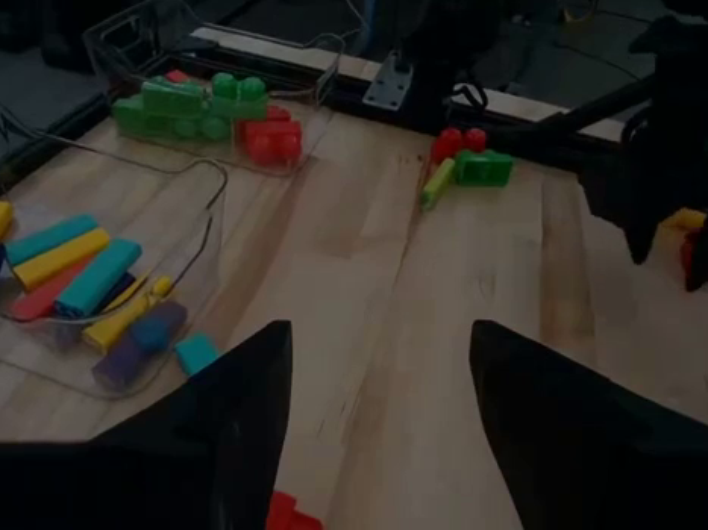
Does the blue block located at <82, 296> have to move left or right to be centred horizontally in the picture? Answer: right
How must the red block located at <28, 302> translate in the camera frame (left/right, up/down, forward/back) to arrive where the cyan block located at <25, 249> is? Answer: left by 27 millimeters; up by 41 millimeters; forward by 39 millimeters
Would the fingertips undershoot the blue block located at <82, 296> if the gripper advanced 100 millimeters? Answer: yep
